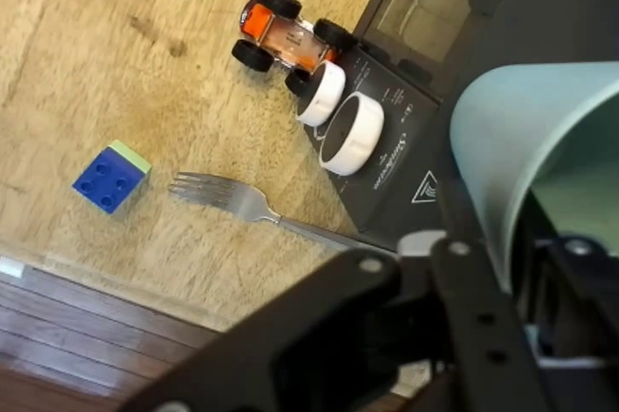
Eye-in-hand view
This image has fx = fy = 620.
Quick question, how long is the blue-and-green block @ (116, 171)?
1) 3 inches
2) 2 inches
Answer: 2) 2 inches
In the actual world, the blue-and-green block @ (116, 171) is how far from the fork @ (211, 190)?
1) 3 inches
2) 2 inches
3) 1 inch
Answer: 1) 3 inches
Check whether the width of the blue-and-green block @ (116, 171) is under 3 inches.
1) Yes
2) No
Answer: 1) Yes
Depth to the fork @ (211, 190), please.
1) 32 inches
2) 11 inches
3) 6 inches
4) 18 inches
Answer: 4) 18 inches
